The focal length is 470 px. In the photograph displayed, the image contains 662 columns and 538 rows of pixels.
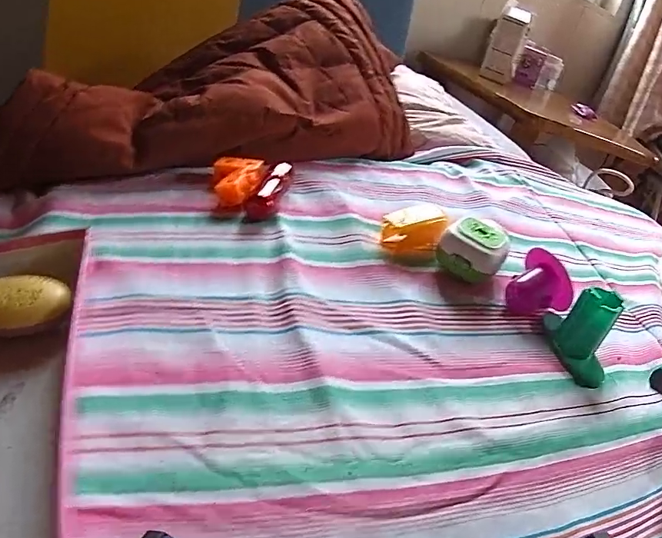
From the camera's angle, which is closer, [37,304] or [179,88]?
[37,304]

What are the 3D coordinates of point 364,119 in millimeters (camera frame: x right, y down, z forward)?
(33, -168, 508)

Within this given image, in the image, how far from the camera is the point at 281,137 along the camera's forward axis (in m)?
0.46

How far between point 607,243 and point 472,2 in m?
1.08

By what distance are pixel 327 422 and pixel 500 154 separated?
1.707 feet

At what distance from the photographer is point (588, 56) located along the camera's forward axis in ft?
4.68

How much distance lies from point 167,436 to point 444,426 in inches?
5.79

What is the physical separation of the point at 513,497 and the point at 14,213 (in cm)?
44.2

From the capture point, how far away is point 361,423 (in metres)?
0.23

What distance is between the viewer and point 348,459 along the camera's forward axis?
0.21m

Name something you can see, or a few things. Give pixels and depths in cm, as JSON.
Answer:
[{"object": "orange-red toy", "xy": [250, 187], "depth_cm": 38.7}, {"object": "brown quilt", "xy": [227, 91], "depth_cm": 43.8}, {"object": "green-white block", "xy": [473, 248], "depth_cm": 34.3}, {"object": "yellow-orange toy", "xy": [415, 233], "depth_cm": 37.7}]

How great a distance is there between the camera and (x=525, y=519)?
0.20m

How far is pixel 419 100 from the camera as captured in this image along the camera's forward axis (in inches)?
27.05

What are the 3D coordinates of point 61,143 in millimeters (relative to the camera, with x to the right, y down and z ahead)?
(-235, -126, 360)

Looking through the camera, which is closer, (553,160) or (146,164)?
(146,164)

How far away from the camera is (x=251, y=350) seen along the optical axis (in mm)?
266

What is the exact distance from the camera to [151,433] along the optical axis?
206 mm

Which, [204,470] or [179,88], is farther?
[179,88]
